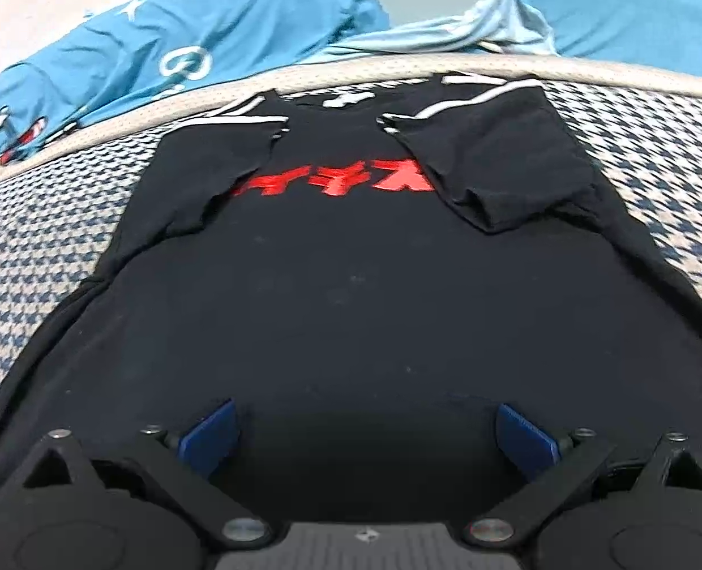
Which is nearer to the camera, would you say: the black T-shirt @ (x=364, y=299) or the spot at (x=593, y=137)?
The black T-shirt @ (x=364, y=299)
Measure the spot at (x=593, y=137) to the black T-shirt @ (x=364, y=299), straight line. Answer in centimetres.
24 cm
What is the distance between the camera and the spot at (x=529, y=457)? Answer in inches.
4 in
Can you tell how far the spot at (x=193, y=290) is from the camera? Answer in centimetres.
24 cm
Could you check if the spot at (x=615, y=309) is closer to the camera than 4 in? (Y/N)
N
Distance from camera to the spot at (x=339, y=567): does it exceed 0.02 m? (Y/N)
Y
